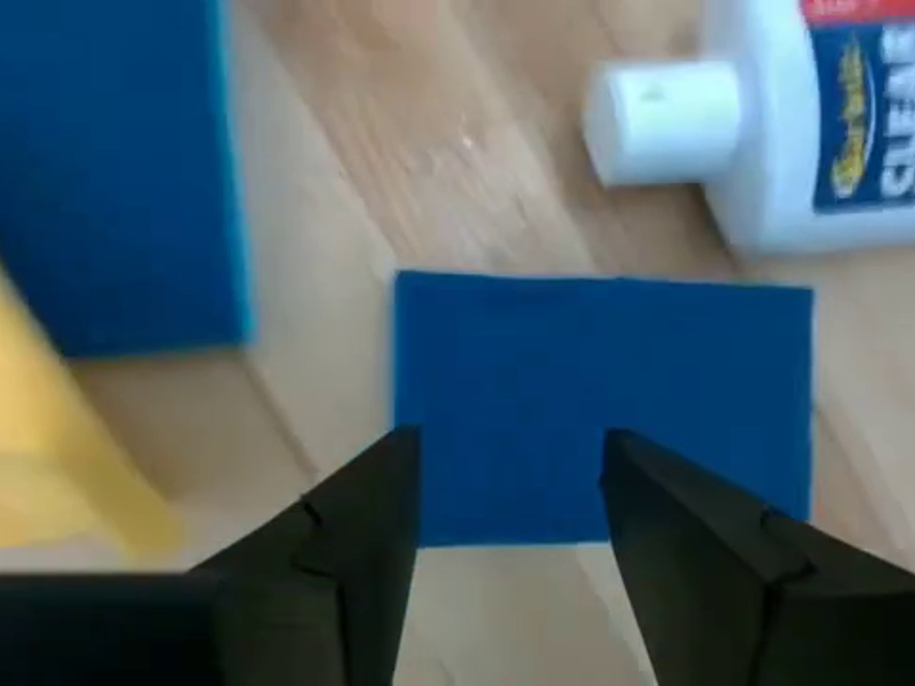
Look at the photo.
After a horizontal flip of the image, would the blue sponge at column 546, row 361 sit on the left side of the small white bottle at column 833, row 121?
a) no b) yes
a
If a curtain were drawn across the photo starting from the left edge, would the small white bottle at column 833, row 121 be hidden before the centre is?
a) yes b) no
b
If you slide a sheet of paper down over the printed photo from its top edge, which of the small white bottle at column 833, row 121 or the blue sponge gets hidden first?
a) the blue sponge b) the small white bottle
b
